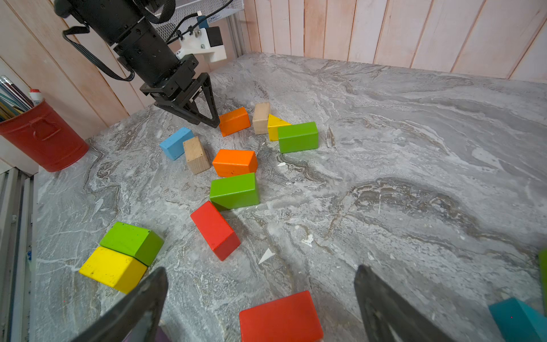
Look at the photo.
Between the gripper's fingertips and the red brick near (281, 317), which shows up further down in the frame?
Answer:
the red brick near (281, 317)
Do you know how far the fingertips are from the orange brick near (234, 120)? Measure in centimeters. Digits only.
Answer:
30.8
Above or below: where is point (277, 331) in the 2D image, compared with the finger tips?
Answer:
below
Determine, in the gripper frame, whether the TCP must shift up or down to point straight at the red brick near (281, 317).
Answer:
down
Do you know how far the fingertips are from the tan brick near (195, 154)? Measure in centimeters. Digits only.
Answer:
24.9
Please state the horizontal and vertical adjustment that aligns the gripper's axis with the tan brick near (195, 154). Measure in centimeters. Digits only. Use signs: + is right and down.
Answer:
[-11.0, 3.1]
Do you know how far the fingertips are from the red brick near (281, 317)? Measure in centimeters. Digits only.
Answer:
7.7
